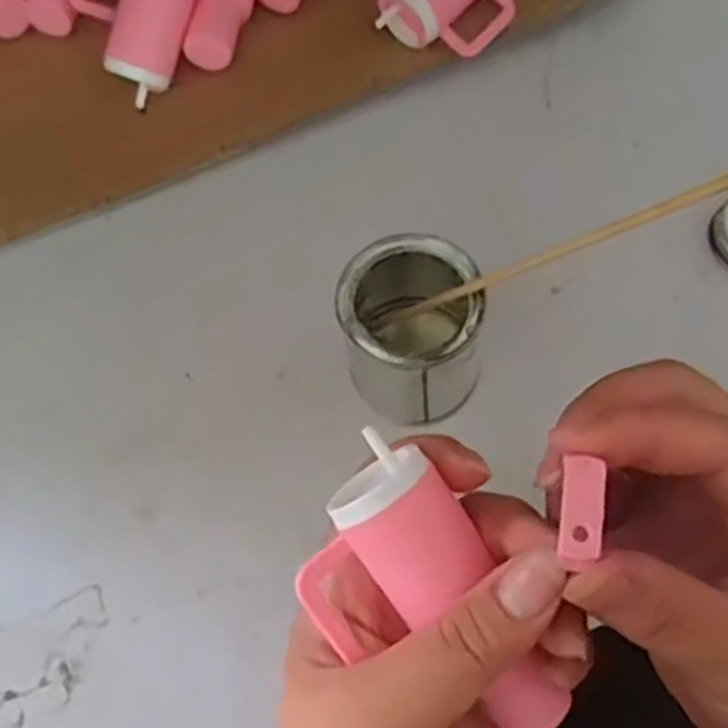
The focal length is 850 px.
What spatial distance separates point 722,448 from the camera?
0.199m

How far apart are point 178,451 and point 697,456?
0.213 m

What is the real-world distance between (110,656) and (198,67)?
25.5 cm

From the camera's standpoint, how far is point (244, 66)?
39.5 centimetres

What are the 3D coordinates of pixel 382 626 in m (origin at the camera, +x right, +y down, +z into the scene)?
(0.005, 0.072, 0.230)

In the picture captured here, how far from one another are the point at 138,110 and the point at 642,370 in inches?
10.67

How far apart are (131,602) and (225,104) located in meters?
0.222

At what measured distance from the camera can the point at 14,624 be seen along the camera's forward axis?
1.049 ft

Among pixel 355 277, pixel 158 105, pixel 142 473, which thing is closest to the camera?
pixel 355 277

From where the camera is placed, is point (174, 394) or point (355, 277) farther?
point (174, 394)

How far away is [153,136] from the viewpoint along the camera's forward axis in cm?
39.1

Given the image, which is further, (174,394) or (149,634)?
(174,394)

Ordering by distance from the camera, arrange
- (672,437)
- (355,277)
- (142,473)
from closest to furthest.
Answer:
(672,437), (355,277), (142,473)

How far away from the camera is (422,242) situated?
0.305 m

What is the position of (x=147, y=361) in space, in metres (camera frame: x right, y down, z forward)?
(-0.091, -0.001, 0.361)

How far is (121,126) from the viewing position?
39.1 centimetres

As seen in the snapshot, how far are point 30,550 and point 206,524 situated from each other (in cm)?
6.7

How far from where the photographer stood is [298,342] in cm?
35.8

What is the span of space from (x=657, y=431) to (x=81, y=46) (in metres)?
0.334

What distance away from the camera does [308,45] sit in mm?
397

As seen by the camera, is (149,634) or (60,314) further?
(60,314)

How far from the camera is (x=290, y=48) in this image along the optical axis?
396 mm

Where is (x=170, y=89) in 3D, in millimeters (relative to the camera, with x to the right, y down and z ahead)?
(-88, -125, 391)
